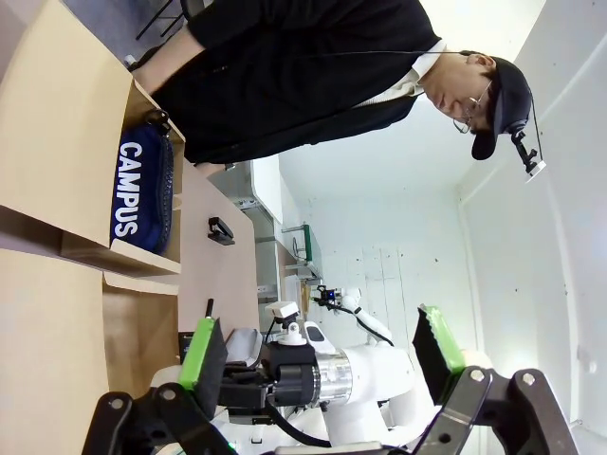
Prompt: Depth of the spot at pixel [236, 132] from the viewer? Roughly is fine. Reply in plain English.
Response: Close to 0.73 m.

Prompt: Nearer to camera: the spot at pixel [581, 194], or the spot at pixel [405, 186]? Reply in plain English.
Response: The spot at pixel [581, 194] sits closer.

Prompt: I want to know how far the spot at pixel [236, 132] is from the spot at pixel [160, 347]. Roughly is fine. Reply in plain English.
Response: Close to 0.47 m.

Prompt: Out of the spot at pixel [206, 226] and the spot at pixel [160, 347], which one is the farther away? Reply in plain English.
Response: The spot at pixel [206, 226], by depth.

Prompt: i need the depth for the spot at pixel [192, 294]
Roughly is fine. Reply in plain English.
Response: I'd estimate 0.72 m.

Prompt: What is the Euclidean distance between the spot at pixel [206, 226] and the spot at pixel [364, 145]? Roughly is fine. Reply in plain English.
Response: About 2.48 m, straight-line.

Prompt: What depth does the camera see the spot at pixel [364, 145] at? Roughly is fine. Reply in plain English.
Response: Roughly 3.06 m from the viewpoint.

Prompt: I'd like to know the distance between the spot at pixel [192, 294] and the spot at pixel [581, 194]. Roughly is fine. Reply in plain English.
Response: Looks like 2.37 m.

